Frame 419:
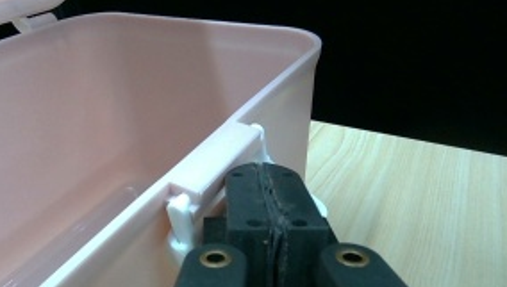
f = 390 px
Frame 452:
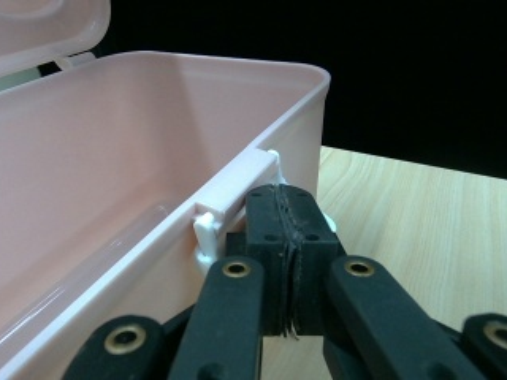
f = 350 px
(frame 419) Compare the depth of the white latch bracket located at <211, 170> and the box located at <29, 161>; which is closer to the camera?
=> the white latch bracket
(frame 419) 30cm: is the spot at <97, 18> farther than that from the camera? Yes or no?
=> no
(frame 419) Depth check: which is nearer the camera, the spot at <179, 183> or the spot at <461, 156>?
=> the spot at <179, 183>
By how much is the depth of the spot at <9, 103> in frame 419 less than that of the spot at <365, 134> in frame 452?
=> 54.7cm
